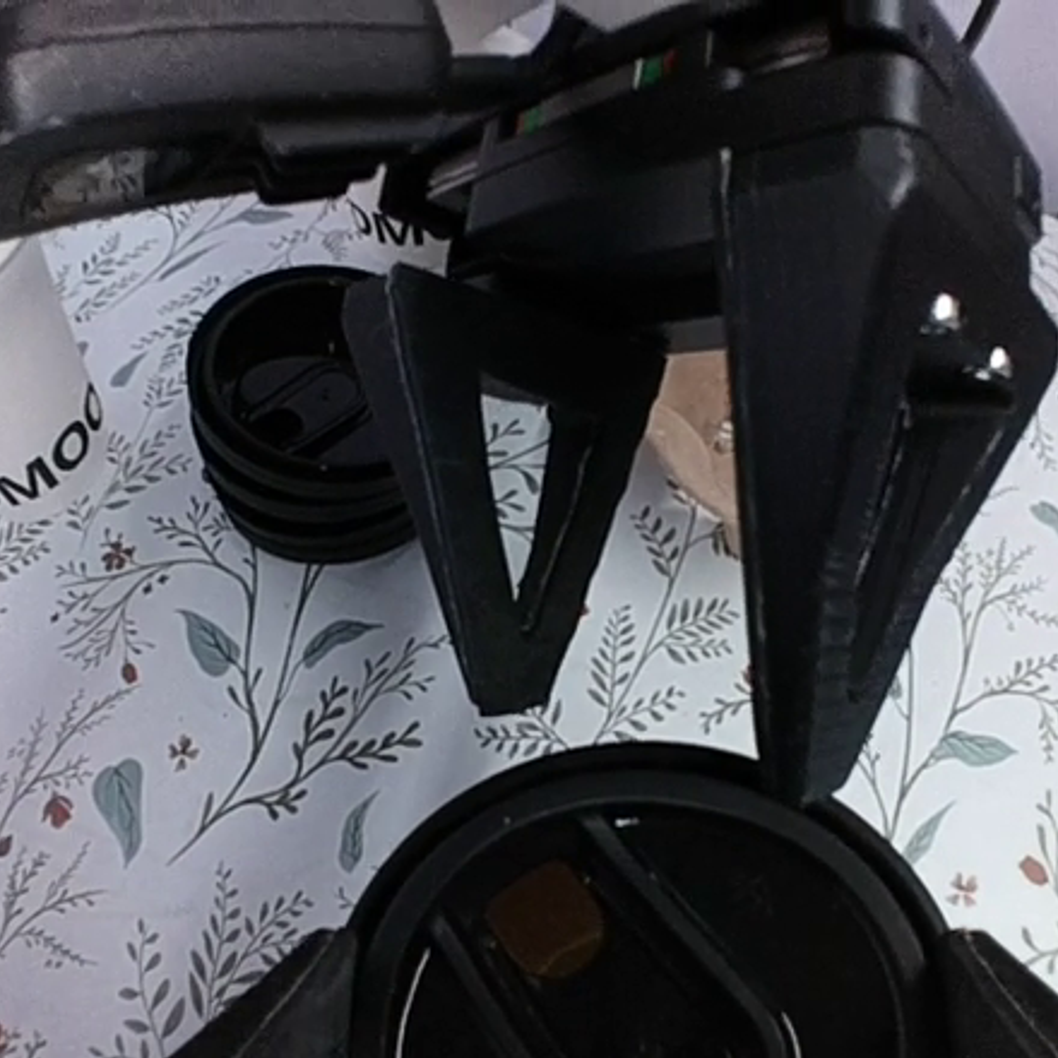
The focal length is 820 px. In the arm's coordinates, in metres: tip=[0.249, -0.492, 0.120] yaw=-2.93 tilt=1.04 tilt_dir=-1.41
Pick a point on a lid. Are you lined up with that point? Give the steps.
Lid: pixel (623, 950)
Where the gripper would land if lowered straight down: (650, 979)
Error right in the image ≈ -0.003 m
Error up in the image ≈ 0.003 m
Image right, in the arm's axes = (cos(yaw), sin(yaw)) = (cos(-2.93), sin(-2.93)) = (-0.978, -0.210)
Image up, in the arm's axes = (-sin(yaw), cos(yaw)) = (0.210, -0.978)
Move = error right * image right + error up * image up = -0.003 * (-0.978, -0.210) + 0.003 * (0.210, -0.978) = (0.004, -0.002) m
New position = tip + move = (0.249, -0.492) + (0.004, -0.002) = (0.253, -0.494) m
Distance to move = sqrt(0.004^2 + (-0.002)^2) = 0.004 m
Lined up (within 0.02 m)? 0.004 < 0.02, so yes
